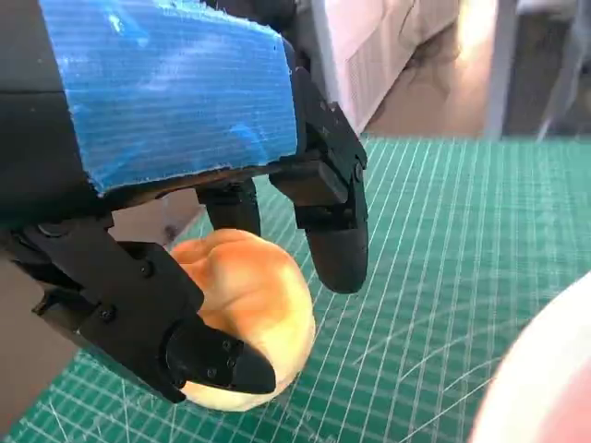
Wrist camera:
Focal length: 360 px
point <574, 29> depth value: 72.9 cm
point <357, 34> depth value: 145.9 cm
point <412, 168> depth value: 30.6 cm
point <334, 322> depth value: 20.7 cm
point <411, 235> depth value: 24.6 cm
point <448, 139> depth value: 32.7 cm
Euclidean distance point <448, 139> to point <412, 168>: 5.4 cm
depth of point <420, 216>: 25.9 cm
